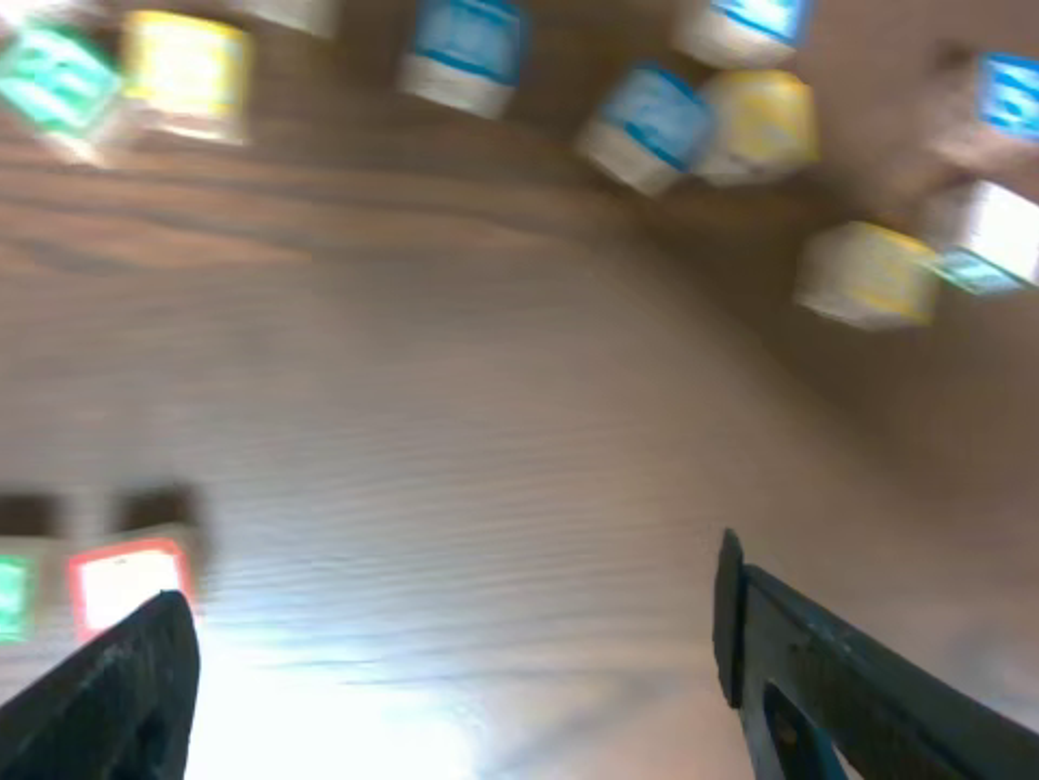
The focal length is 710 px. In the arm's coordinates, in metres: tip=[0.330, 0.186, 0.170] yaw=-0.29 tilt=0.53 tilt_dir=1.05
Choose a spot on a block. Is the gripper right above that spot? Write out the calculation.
Block: pixel (462, 63)
Going straight down, the gripper lands at: (381, 517)
Offset right in the image ~ 0.024 m
Offset up in the image ~ 0.163 m
Image right, in the arm's axes = (cos(yaw), sin(yaw)) = (cos(-0.29), sin(-0.29)) = (0.958, -0.286)
Image up, in the arm's axes = (-sin(yaw), cos(yaw)) = (0.286, 0.958)
Move = offset right * image right + offset up * image up = 0.024 * (0.958, -0.286) + 0.163 * (0.286, 0.958) = (0.070, 0.149) m
Goal = tip + move = (0.330, 0.186) + (0.070, 0.149) = (0.400, 0.335) m
Distance to move = sqrt(0.070**2 + 0.149**2) = 0.165 m
Lined up (within 0.02 m)? 0.165 >= 0.02, so no
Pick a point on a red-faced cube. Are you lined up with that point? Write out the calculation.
Red-faced cube: pixel (126, 573)
Going straight down, the gripper lands at: (381, 517)
Offset right in the image ~ -0.084 m
Offset up in the image ~ -0.015 m
Image right, in the arm's axes = (cos(yaw), sin(yaw)) = (cos(-0.29), sin(-0.29)) = (0.958, -0.286)
Image up, in the arm's axes = (-sin(yaw), cos(yaw)) = (0.286, 0.958)
Move = offset right * image right + offset up * image up = -0.084 * (0.958, -0.286) + (-0.015) * (0.286, 0.958) = (-0.085, 0.010) m
Goal = tip + move = (0.330, 0.186) + (-0.085, 0.010) = (0.245, 0.196) m
Distance to move = sqrt((-0.085)**2 + 0.010**2) = 0.086 m
Lined up (within 0.02 m)? 0.086 >= 0.02, so no
